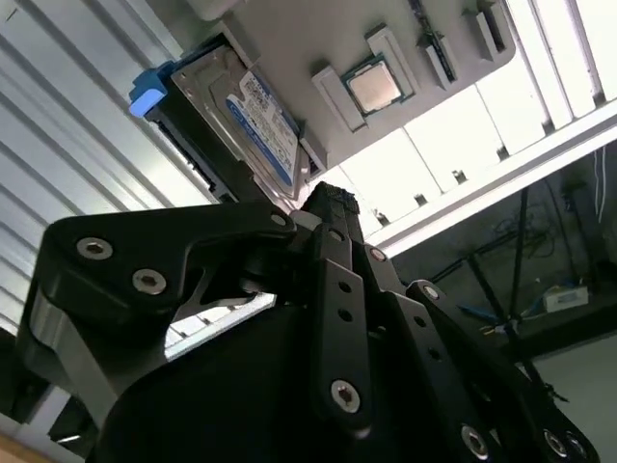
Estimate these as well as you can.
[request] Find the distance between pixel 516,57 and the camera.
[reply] Roughly 29.1 cm
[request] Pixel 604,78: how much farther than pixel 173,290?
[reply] Roughly 22.3 cm
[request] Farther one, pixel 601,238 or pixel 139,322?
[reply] Pixel 601,238
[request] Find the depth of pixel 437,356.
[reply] Roughly 8.5 cm
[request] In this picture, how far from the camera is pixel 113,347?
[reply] Roughly 6.9 cm
